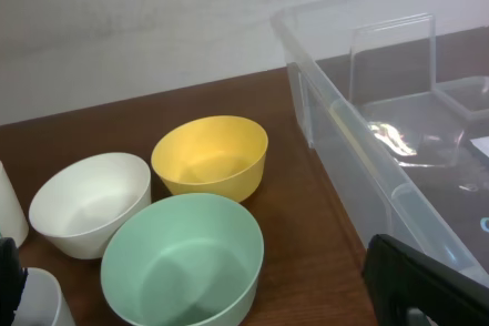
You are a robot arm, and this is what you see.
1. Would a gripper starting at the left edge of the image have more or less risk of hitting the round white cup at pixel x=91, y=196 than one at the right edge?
more
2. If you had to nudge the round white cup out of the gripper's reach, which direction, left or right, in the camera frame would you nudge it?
left
